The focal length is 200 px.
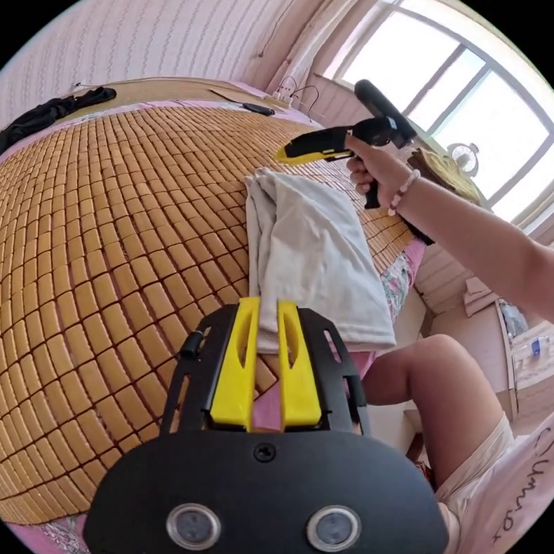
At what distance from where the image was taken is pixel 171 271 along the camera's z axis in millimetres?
231

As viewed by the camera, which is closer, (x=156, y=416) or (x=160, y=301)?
(x=156, y=416)

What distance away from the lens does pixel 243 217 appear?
1.110 ft

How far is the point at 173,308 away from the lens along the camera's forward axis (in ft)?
0.685

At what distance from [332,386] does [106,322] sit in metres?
0.234

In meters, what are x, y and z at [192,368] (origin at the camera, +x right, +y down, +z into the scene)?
(-0.035, 0.037, 0.071)

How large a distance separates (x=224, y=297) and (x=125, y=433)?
19.6 centimetres

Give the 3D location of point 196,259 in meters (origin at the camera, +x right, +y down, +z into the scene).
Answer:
(-0.110, -0.025, 0.255)

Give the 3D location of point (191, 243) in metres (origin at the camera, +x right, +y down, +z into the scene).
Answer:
(-0.122, -0.050, 0.267)

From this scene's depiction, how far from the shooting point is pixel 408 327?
4.575 feet

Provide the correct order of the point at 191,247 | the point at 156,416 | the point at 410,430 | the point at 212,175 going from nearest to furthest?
the point at 156,416, the point at 191,247, the point at 212,175, the point at 410,430

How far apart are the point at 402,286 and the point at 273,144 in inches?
23.77

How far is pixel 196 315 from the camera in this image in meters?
0.216

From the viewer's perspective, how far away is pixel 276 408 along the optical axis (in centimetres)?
19.0

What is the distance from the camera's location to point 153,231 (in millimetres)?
250

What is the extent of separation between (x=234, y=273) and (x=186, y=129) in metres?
0.514

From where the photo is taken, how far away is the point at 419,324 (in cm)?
149.3

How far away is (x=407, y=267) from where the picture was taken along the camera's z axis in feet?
1.770

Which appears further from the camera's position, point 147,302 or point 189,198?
point 189,198

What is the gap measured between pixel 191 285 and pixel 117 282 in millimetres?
95

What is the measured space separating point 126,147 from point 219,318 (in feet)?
1.704

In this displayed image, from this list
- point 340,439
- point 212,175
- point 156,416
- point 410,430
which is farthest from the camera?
point 410,430

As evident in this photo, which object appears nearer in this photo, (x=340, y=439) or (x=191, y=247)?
(x=340, y=439)
